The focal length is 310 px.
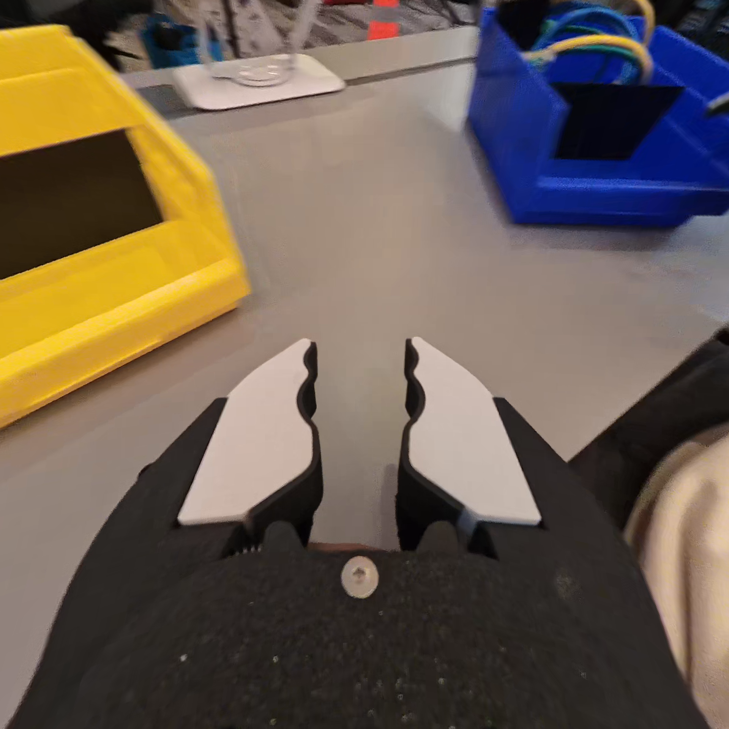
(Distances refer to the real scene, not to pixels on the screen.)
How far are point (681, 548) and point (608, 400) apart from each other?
0.096 metres

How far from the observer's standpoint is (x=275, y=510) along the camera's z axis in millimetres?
65

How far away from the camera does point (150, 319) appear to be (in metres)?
0.182

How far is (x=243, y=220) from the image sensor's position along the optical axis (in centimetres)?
30.3

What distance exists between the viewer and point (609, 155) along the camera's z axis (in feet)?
1.251

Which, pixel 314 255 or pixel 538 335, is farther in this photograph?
pixel 314 255

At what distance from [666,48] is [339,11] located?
13.958 feet

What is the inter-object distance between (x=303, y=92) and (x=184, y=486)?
584 millimetres

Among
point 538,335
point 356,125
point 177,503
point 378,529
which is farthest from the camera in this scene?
point 356,125

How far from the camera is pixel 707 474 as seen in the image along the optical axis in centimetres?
21.6

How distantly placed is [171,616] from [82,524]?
0.180m

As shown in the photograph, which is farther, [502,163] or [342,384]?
[502,163]

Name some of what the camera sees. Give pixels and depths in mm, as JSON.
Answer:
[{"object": "grey counter", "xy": [394, 236], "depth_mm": 302}]

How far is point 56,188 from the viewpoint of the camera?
22.5 centimetres

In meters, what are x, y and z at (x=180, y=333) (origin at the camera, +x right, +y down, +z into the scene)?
(-0.132, -0.022, 0.219)

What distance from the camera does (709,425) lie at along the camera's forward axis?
267mm

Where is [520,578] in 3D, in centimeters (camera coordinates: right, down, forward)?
(2.5, 3.4, 4.9)

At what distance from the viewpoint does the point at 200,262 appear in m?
0.256
